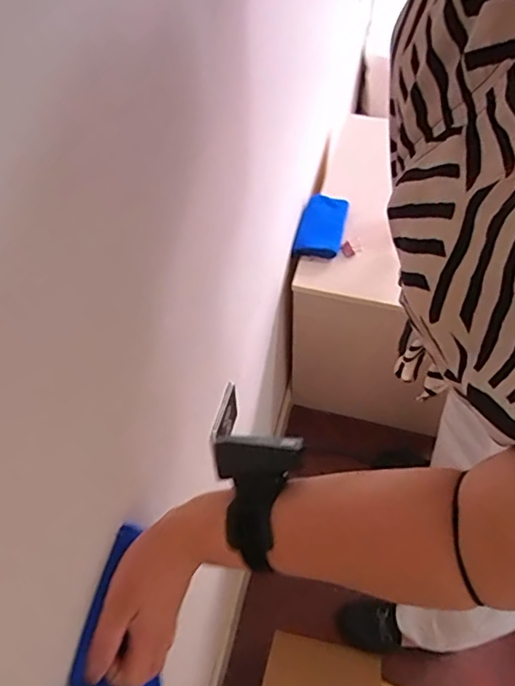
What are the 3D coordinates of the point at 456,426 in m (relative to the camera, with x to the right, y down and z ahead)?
(0.386, 0.163, 1.054)

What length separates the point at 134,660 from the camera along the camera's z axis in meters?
0.43

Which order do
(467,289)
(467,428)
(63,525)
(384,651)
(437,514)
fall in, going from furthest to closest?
(384,651) > (467,428) > (63,525) > (437,514) > (467,289)

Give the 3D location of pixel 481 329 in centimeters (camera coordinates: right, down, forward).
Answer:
(11.4, -0.7, 27.8)

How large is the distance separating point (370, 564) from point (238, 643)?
995mm

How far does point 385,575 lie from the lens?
1.180ft

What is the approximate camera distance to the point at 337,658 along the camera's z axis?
1140mm

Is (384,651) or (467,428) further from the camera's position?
(384,651)

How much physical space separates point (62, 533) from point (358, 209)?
33.85 inches

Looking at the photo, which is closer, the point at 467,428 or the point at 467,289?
the point at 467,289

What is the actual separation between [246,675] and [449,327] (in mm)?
1145

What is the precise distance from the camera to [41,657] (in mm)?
475

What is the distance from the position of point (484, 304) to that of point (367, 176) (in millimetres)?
947

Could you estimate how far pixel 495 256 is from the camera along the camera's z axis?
0.825 feet

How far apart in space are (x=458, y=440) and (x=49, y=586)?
31.52 inches

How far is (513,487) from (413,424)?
3.708ft

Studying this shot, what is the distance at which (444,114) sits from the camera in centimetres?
30.7

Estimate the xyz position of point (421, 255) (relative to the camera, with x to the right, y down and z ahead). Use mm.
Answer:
(90, -48, 300)

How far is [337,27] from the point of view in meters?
1.64

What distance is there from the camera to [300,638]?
1.17 m

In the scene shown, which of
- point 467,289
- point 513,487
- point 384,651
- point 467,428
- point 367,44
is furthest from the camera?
point 367,44

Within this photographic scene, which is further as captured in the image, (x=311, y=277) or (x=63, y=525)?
(x=311, y=277)

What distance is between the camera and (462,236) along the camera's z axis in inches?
10.68
